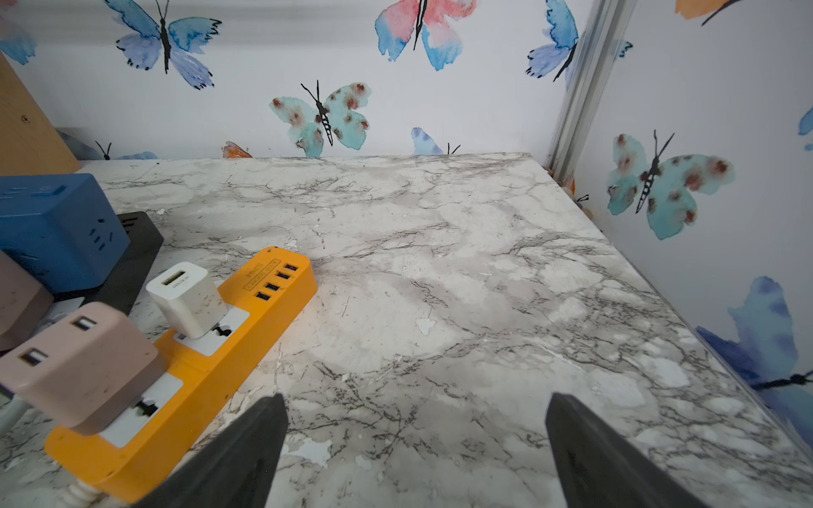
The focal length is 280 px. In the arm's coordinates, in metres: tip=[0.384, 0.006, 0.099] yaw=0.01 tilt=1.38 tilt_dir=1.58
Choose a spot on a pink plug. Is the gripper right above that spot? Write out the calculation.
Pink plug: pixel (83, 370)
Where the gripper would land: (404, 500)
Error right in the image ≈ -0.147 m
Error up in the image ≈ 0.024 m
Image right, in the arm's axes = (cos(yaw), sin(yaw)) = (cos(0.01), sin(0.01)) = (1.000, 0.010)
Image up, in the arm's axes = (-sin(yaw), cos(yaw)) = (-0.010, 1.000)
Move = error right · image right + error up · image up = -0.147 · (1.000, 0.010) + 0.024 · (-0.010, 1.000) = (-0.147, 0.023) m
Goal = tip + move = (0.384, 0.006) + (-0.147, 0.023) = (0.237, 0.029) m
Distance to move = √((-0.147)² + 0.023²) = 0.149 m
Lined up (within 0.02 m)? 0.149 ≥ 0.02, so no
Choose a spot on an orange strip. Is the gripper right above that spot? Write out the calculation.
Orange strip: pixel (264, 307)
Where the gripper would land: (404, 500)
Error right in the image ≈ -0.103 m
Error up in the image ≈ 0.092 m
Image right, in the arm's axes = (cos(yaw), sin(yaw)) = (cos(0.01), sin(0.01)) = (1.000, 0.010)
Image up, in the arm's axes = (-sin(yaw), cos(yaw)) = (-0.010, 1.000)
Move = error right · image right + error up · image up = -0.103 · (1.000, 0.010) + 0.092 · (-0.010, 1.000) = (-0.104, 0.091) m
Goal = tip + move = (0.384, 0.006) + (-0.104, 0.091) = (0.280, 0.097) m
Distance to move = √((-0.104)² + 0.091²) = 0.138 m
Lined up (within 0.02 m)? 0.138 ≥ 0.02, so no
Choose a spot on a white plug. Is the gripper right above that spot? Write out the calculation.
White plug: pixel (187, 299)
Where the gripper would land: (404, 500)
Error right in the image ≈ -0.131 m
Error up in the image ≈ 0.071 m
Image right, in the arm's axes = (cos(yaw), sin(yaw)) = (cos(0.01), sin(0.01)) = (1.000, 0.010)
Image up, in the arm's axes = (-sin(yaw), cos(yaw)) = (-0.010, 1.000)
Move = error right · image right + error up · image up = -0.131 · (1.000, 0.010) + 0.071 · (-0.010, 1.000) = (-0.132, 0.070) m
Goal = tip + move = (0.384, 0.006) + (-0.132, 0.070) = (0.252, 0.076) m
Distance to move = √((-0.132)² + 0.070²) = 0.149 m
Lined up (within 0.02 m)? 0.149 ≥ 0.02, so no
